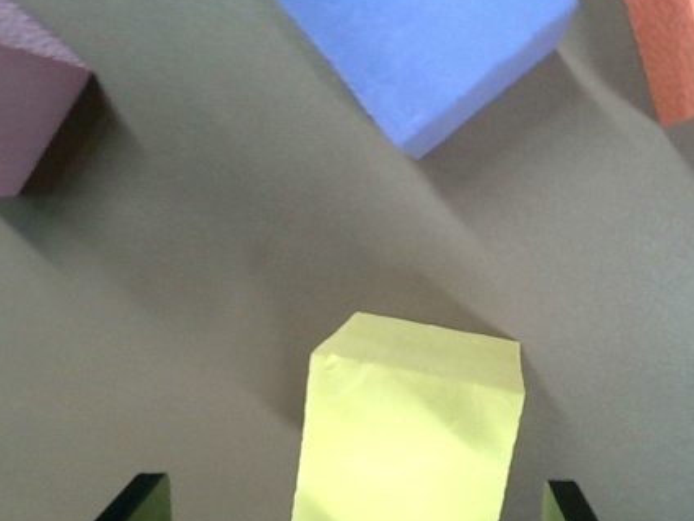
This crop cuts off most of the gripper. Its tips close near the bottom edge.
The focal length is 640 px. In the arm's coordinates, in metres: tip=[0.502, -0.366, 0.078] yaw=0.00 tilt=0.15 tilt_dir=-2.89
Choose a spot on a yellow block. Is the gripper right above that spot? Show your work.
Yellow block: pixel (413, 403)
Going straight down, the gripper lands at: (376, 468)
Offset right in the picture ≈ 0.011 m
Offset up in the picture ≈ 0.021 m
Picture right, in the arm's axes = (cos(yaw), sin(yaw)) = (cos(0.00), sin(0.00)) = (1.000, 0.000)
Picture up, in the arm's axes = (-sin(yaw), cos(yaw)) = (0.000, 1.000)
Move = offset right × picture right + offset up × picture up = 0.011 × (1.000, 0.000) + 0.021 × (0.000, 1.000) = (0.011, 0.021) m
New position = tip + move = (0.502, -0.366) + (0.011, 0.021) = (0.513, -0.345) m
Distance to move = √(0.011² + 0.021²) = 0.024 m
Lined up (within 0.02 m)? 0.024 ≥ 0.02, so no
